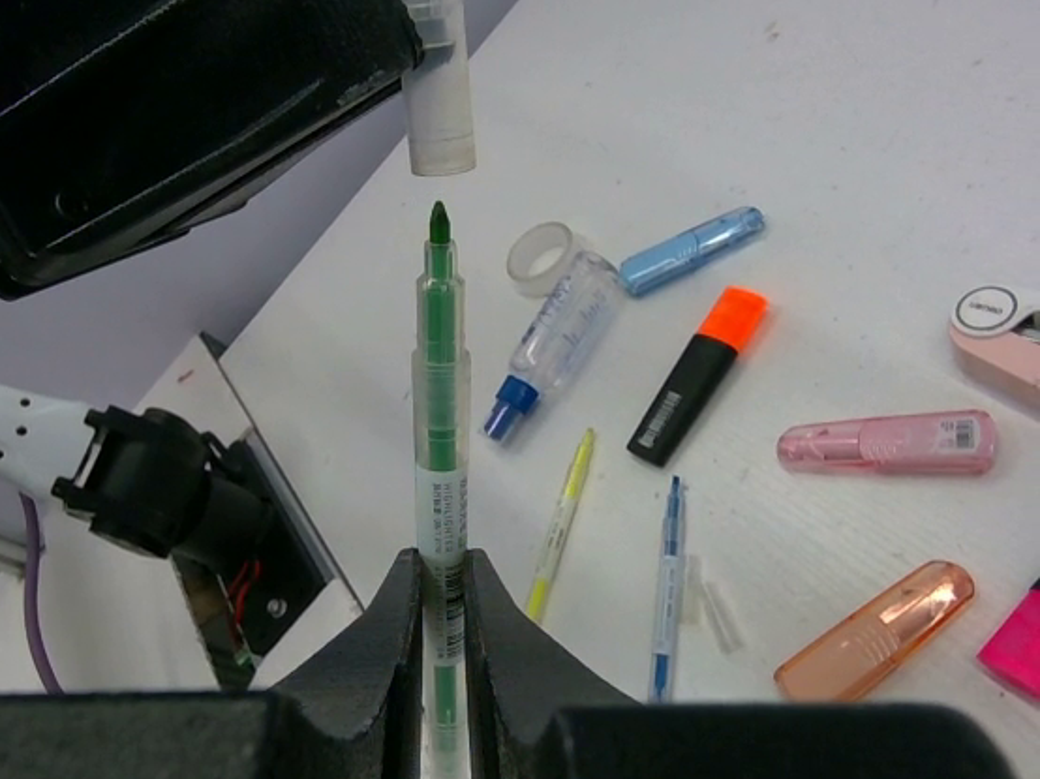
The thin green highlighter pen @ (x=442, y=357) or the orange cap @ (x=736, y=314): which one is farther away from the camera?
orange cap
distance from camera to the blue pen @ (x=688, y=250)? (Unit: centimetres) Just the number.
42.8
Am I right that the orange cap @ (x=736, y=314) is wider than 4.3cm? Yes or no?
No.
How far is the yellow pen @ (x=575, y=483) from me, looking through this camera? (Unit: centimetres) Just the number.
41.5
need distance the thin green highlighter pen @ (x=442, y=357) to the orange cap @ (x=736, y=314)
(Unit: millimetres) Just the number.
326
